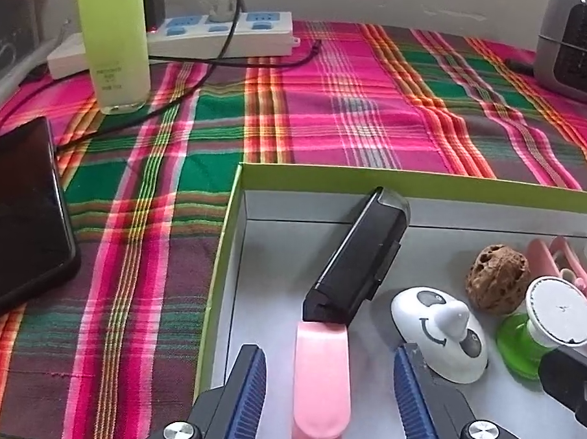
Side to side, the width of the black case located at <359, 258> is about 2.3 centimeters.
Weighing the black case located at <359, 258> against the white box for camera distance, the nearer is the black case.
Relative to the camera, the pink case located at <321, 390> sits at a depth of 12.0 centimeters.
